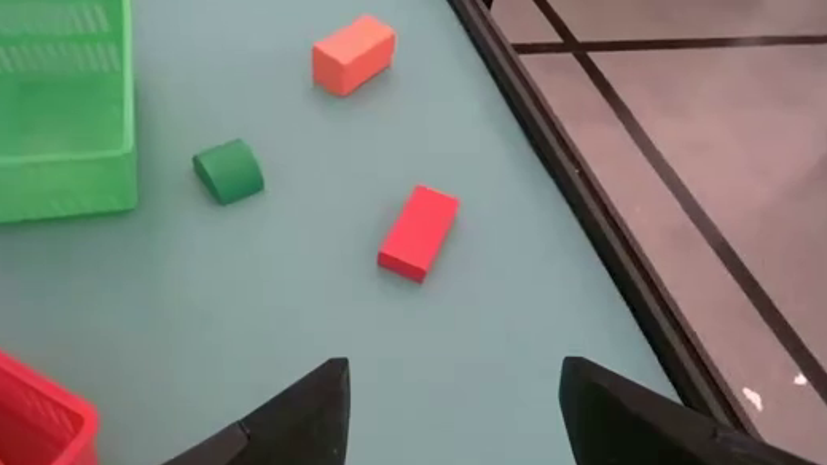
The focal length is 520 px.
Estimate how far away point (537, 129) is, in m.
0.367
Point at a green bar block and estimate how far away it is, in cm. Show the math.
Position in the image: (228, 169)
Edge pixels: (203, 182), (257, 161)
Apparent size = √((257 − 203)² + (182 − 161)²) = 58 px
Real size ≈ 3.3 cm
Depth = focal length × real size ÷ apparent size = 520 × 3.3 ÷ 58 = 29.6 cm
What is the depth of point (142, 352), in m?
0.253
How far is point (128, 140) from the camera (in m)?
0.253
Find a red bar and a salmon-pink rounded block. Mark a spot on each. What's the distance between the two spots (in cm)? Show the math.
Red bar: pixel (419, 231), depth ≈ 30.1 cm
Salmon-pink rounded block: pixel (351, 54), depth ≈ 35.7 cm
Difference in the image plane ≈ 13.8 cm
Depth difference = 35.7 − 30.1 = 5.6 cm
Straight-line distance = √(difference in the image plane² + depth difference²) = √(13.8² + 5.6²) = 14.9 cm
